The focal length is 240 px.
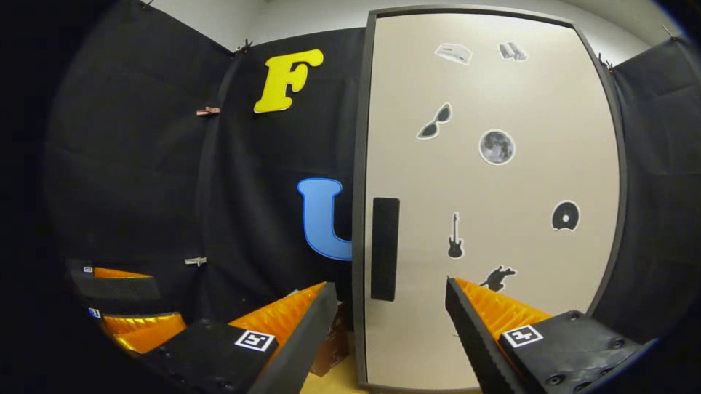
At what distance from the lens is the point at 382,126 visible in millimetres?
283

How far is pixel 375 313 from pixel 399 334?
5.7cm

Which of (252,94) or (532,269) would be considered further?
(252,94)

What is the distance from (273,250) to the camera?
0.835 m

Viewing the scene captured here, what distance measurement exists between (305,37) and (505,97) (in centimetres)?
91.9

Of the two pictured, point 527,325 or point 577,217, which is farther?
point 577,217

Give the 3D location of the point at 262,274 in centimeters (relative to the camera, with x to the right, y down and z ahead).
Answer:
(-36.5, 35.9, 86.3)

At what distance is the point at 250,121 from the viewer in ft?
2.709

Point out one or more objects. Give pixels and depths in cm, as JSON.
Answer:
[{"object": "black vertical handle", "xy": [385, 249], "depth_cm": 26.7}]

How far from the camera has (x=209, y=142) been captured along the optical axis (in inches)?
33.60

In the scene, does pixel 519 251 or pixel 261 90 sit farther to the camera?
pixel 261 90

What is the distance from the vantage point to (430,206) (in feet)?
0.870

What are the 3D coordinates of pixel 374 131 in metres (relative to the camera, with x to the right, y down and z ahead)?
(0.029, -0.095, 0.287)

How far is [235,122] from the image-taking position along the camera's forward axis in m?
0.844

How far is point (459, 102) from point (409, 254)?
0.738 feet

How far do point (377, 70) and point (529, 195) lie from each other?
0.278 meters

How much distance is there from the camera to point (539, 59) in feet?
0.617

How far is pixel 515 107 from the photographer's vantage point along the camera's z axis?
8.43 inches
